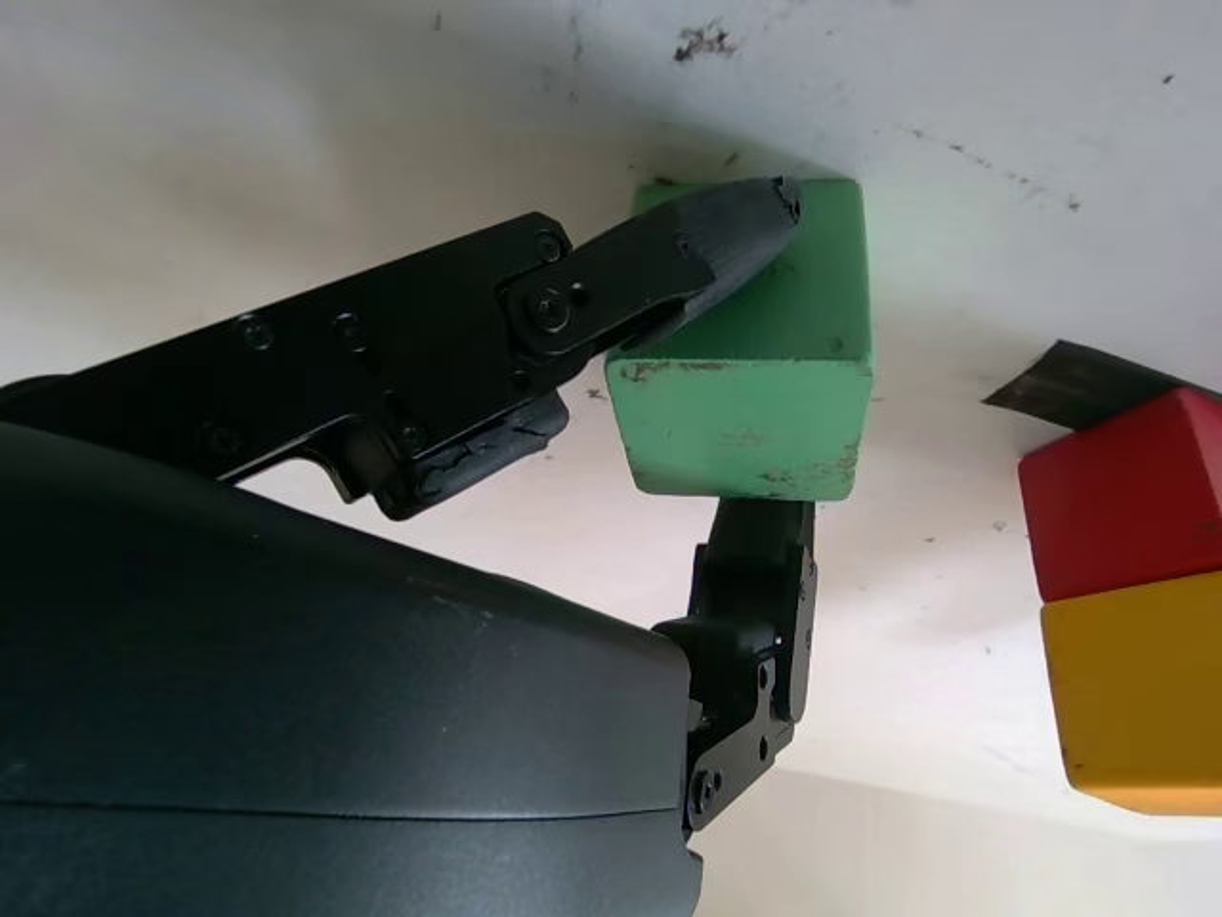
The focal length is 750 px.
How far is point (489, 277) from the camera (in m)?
0.092
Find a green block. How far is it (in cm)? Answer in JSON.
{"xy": [745, 405], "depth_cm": 12.5}
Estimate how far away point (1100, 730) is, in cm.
17.4
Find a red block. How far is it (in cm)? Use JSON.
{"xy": [1121, 497], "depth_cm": 18.9}
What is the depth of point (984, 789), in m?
0.720
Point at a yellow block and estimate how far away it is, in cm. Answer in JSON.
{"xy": [1135, 654], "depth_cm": 17.3}
